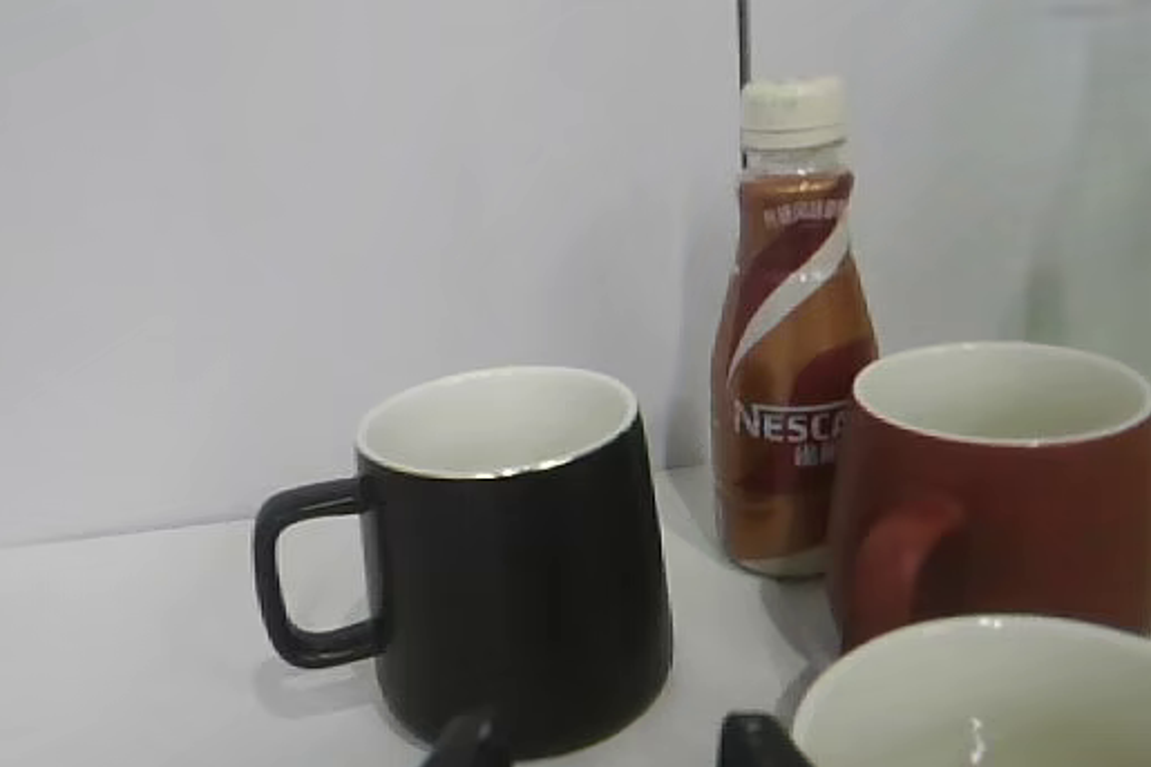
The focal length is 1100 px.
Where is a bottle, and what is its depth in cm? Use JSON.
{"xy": [794, 334], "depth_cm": 35.1}
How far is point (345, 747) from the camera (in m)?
0.314
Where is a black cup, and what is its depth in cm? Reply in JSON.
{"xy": [501, 493], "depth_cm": 27.4}
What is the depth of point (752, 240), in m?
0.351
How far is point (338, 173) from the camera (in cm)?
41.3
